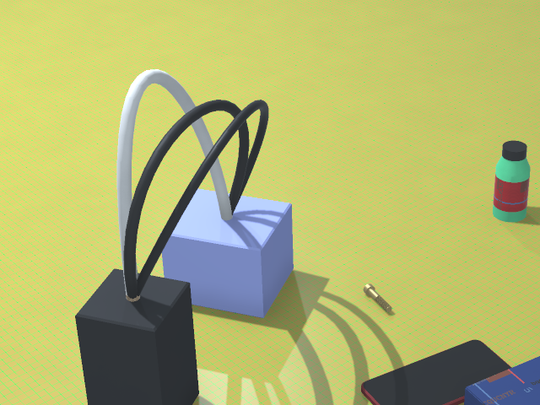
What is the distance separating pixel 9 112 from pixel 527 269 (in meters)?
0.842

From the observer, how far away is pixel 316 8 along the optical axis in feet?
7.057

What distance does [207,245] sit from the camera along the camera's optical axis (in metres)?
1.336

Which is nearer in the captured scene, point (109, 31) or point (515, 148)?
point (515, 148)

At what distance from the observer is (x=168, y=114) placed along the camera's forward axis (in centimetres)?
181.2

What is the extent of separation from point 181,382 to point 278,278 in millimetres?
234

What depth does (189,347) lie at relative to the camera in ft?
3.952

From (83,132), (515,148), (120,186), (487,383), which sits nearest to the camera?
(120,186)

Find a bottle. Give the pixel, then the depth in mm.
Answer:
[511, 183], 1491 mm

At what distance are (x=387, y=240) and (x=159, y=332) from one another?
1.480ft

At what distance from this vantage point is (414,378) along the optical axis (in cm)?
125.2

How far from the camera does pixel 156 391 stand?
1152 millimetres

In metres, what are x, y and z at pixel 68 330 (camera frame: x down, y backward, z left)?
(0.145, -1.357, 0.228)

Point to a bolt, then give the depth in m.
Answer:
[377, 297], 1.376 m

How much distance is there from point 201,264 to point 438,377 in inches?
11.62

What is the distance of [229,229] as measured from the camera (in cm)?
135.0

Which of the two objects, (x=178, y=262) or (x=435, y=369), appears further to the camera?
(x=178, y=262)

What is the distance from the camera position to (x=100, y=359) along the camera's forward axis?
1.156 m

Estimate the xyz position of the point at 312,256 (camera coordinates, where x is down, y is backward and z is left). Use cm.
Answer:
(6.7, -146.8, -5.2)
